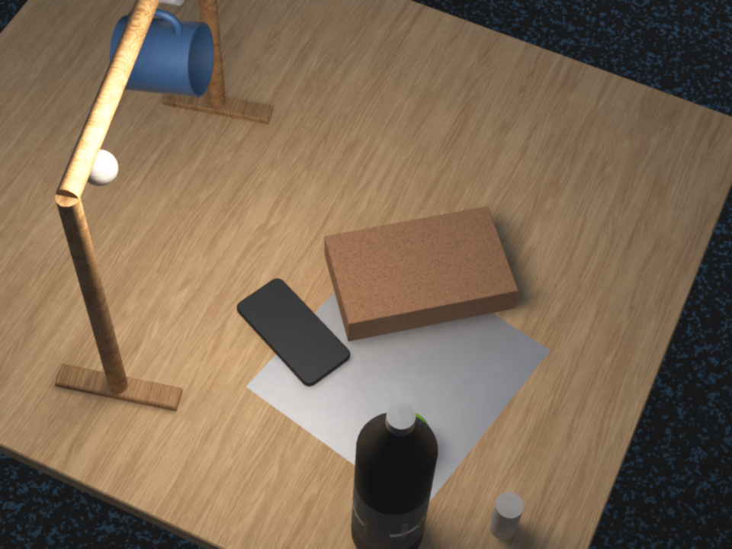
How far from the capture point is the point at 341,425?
1683 millimetres

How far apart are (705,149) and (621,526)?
0.751 meters

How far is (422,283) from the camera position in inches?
68.70

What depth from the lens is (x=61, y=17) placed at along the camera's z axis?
2.038m

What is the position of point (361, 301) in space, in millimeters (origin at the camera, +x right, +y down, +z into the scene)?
(-6, 35, 1727)

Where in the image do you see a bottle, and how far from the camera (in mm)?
[393, 480], 1387 mm

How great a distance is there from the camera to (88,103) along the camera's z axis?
6.397 feet

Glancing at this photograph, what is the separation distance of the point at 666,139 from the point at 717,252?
0.782 meters

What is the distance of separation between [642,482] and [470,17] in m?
1.154

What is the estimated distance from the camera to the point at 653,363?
174.6 cm

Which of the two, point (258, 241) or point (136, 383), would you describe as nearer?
point (136, 383)

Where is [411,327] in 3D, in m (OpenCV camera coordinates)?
(0.060, 0.070, 1.757)

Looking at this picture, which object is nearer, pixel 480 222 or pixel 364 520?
pixel 364 520

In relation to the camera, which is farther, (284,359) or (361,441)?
(284,359)

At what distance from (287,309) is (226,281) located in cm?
9.7

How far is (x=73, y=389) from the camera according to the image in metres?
1.693

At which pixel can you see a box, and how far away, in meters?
[419, 273], 1.753 meters

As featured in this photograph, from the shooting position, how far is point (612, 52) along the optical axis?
2.947 m

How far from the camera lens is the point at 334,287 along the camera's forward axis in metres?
1.781
